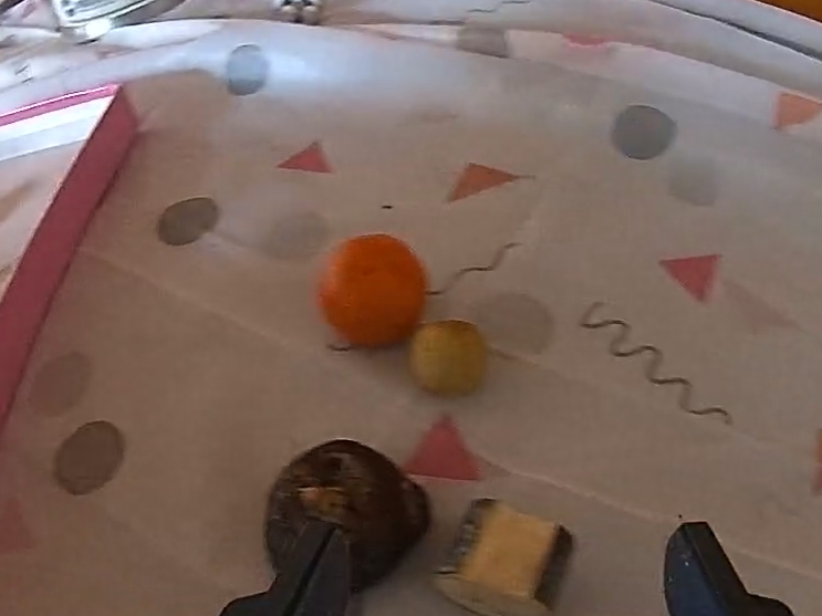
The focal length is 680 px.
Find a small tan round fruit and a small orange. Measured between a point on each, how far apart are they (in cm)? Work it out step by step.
Small tan round fruit: pixel (449, 352), depth ≈ 22.1 cm
Small orange: pixel (375, 282), depth ≈ 22.5 cm
Difference in the image plane ≈ 3.4 cm
Depth difference = 22.5 - 22.1 = 0.4 cm
Total distance = sqrt(difference in the image plane^2 + depth difference^2) = sqrt(3.4^2 + 0.4^2) = 3.4 cm
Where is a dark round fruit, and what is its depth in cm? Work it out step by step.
Location: (339, 481)
Opposite edges: (270, 494), (425, 533)
Apparent size = sqrt((425 - 270)^2 + (533 - 494)^2) = 160 px
Real size ≈ 4.6 cm
Distance = focal length * real size / apparent size = 680 * 4.6 / 160 = 19.5 cm
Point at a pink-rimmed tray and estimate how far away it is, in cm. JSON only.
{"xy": [24, 177], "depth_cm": 31.4}
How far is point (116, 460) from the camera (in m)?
0.213
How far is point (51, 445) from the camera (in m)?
0.215
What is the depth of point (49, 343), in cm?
24.3
